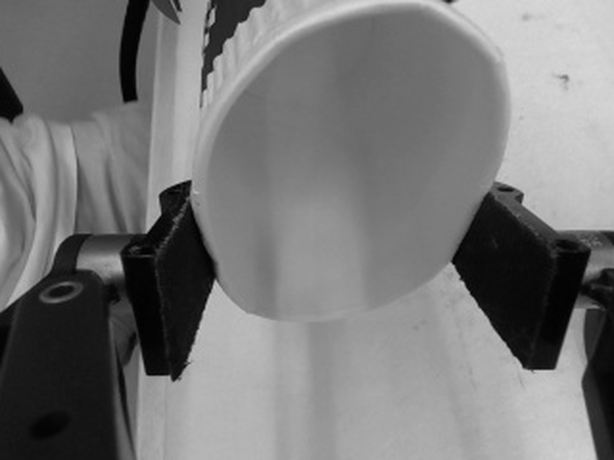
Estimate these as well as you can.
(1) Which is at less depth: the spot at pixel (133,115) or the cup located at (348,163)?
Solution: The cup located at (348,163).
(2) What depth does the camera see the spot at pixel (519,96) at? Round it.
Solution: 27 cm.
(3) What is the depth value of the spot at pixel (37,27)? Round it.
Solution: 108 cm.
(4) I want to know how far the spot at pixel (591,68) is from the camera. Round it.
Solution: 29 cm.
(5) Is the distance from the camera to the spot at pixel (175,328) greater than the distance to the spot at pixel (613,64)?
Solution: No.
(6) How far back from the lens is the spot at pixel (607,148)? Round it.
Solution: 26 cm.
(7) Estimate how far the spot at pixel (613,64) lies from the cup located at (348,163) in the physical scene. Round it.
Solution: 28 cm.
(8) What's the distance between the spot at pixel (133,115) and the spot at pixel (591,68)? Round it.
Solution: 36 cm.
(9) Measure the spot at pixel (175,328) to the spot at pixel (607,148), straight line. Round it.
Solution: 28 cm.
